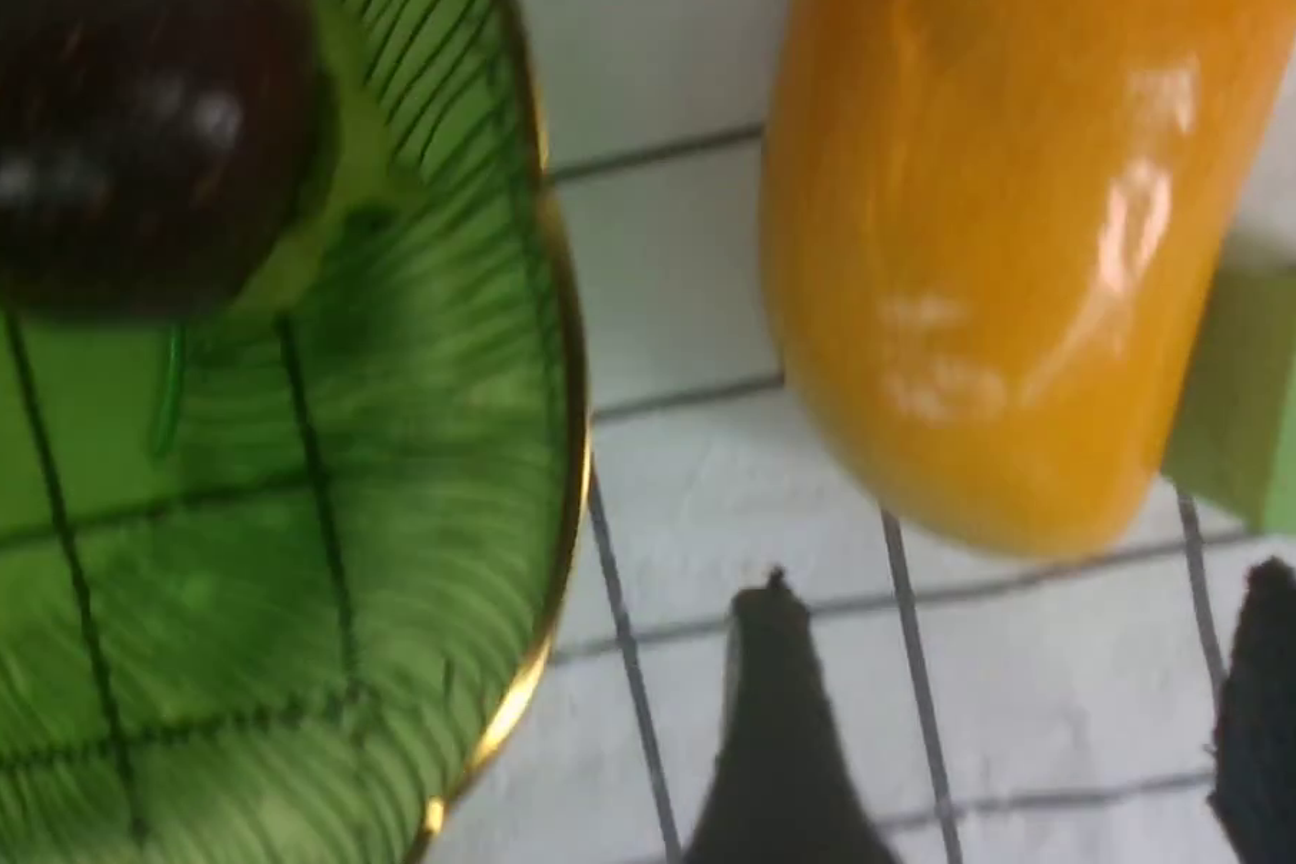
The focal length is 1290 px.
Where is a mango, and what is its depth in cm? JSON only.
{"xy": [1030, 178], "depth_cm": 16.9}
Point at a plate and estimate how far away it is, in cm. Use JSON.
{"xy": [572, 451], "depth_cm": 19.3}
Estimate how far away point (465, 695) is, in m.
0.21
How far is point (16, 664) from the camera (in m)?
0.25
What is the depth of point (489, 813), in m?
0.25
